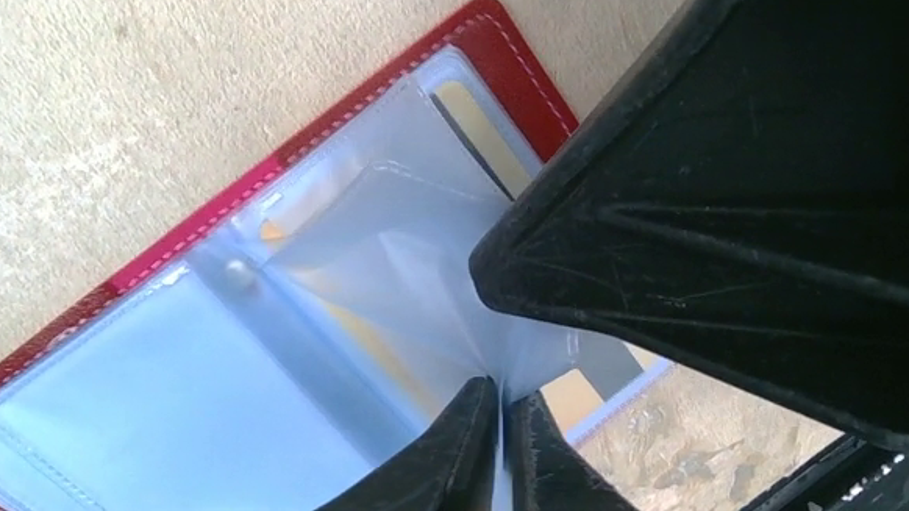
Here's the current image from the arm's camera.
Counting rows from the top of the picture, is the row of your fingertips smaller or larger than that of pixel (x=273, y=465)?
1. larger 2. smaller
2
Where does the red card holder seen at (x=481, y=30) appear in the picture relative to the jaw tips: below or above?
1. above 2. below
1
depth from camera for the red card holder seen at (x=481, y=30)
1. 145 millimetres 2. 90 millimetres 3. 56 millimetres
1
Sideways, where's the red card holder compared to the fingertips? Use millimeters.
left 4 millimetres
